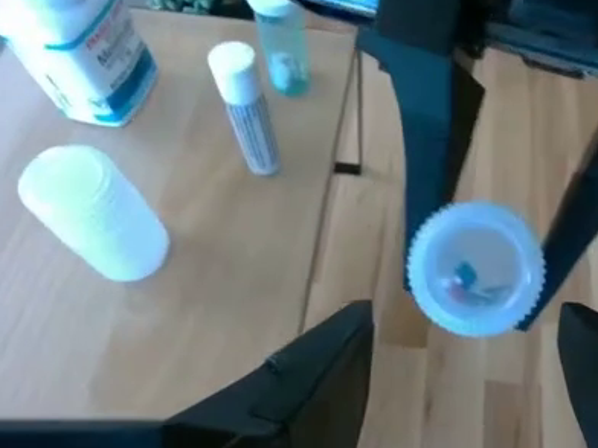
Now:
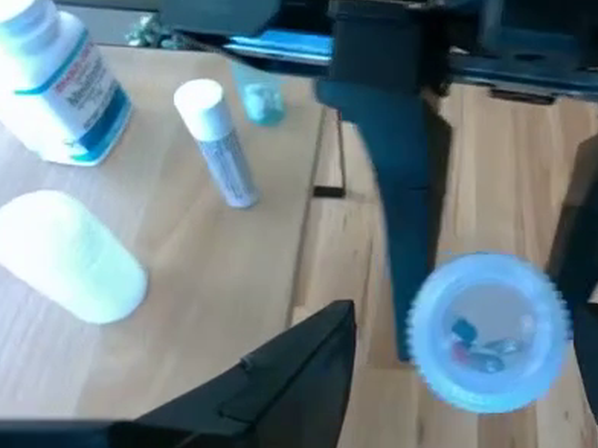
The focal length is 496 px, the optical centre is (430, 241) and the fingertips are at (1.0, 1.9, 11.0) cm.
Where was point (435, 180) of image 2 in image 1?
[459, 135]
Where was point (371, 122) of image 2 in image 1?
[405, 74]
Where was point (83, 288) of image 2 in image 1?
[108, 245]
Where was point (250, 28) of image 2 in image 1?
out of view
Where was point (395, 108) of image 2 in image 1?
[429, 65]
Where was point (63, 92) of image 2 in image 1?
[93, 49]
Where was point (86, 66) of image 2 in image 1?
[115, 25]
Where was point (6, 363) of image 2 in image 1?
[32, 314]
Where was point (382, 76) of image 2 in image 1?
[420, 34]
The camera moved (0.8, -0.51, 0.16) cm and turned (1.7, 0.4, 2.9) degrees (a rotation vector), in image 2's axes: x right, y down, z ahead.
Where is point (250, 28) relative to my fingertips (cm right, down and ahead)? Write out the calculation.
Same point in image 1: out of view, so can't triangulate
Depth ≈ 12.9 cm
Right of the camera = (x − centre x) × depth / focal length = (250 − 430) × 12.9 / 496 = -4.7 cm
Down from the camera = (y − centre y) × depth / focal length = (28 − 241) × 12.9 / 496 = -5.5 cm
From the fingertips = (right, down, depth) − fingertips = (-4.7, -5.5, 12.9) − (1.0, 1.9, 11.0) = (-5.7, -7.4, 1.9) cm
Would the fingertips close on that exact spot? no
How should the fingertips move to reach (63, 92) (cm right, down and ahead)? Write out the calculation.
Same point in image 1: (93, 49)
Lens distortion: small
Without the rotation = (93, 49) rotated by (-1.7, -0.4, -2.9) degrees = (83, 82)
Parallax in x = 83 − 63 = 20 px
Pixels from centre = 83 − 430 = -347 px
Depth = (focal length × move right − pixels from centre × move ahead) / parallax = (496 × 0.8 − (-347) × 0.16) / 20 = (396.8 − (-55.52)) / 20 = 452.32 / 20 = 22.6 cm
Right of the camera ≈ -17.0 cm
Down from the camera ≈ -6.9 cm
From the fingertips = (right, down, depth) − fingertips = (-17.0, -6.9, 22.6) − (1.0, 1.9, 11.0) = (-18.0, -8.8, 11.6) cm
Would the fingertips close on that exact spot? no
